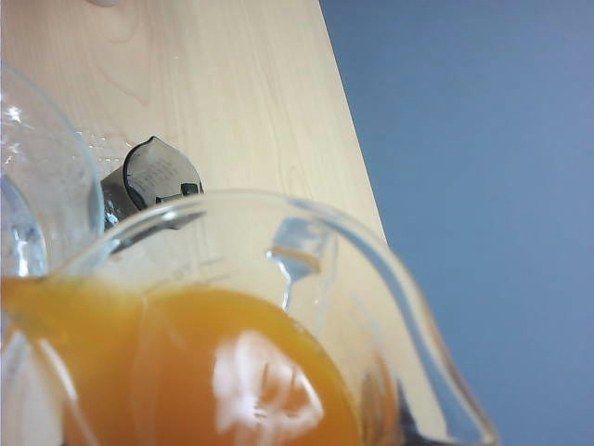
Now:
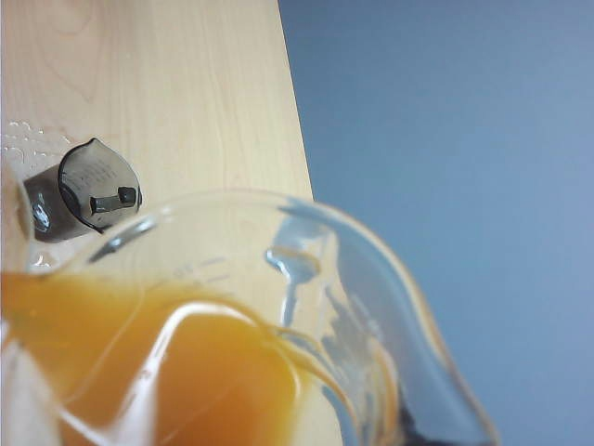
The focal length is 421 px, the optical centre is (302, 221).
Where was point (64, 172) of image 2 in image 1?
[129, 174]
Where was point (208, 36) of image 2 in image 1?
[250, 31]
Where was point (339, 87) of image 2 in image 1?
[387, 66]
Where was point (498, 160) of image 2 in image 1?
[573, 119]
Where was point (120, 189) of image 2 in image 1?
[182, 185]
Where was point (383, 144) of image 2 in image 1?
[441, 118]
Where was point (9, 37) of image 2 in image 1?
[65, 50]
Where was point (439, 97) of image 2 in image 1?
[498, 59]
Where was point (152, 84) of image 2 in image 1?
[202, 83]
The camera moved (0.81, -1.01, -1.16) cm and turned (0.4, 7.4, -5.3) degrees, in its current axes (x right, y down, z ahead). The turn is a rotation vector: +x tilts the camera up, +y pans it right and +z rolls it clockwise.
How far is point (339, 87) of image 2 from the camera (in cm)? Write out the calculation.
Match in image 1: (387, 66)
Lens distortion: small
Without the rotation = (387, 66) rotated by (-0.4, -7.4, 5.3) degrees = (345, 78)
Parallax in y = 78 - 87 = -9 px, too small to triangulate
Depth ≈ 66.0 cm
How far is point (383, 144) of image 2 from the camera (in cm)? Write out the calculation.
Match in image 1: (441, 118)
Lens distortion: small
Without the rotation = (441, 118) rotated by (-0.4, -7.4, 5.3) degrees = (391, 135)
Parallax in y = 135 - 144 = -9 px, too small to triangulate
Depth ≈ 62.0 cm
